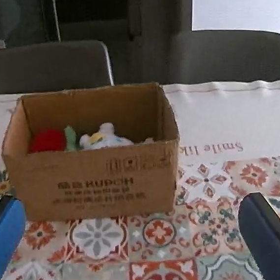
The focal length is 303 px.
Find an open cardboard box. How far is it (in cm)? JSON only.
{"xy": [96, 184], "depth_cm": 40.8}
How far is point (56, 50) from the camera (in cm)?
78.8
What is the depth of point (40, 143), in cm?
48.2
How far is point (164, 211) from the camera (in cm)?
46.2
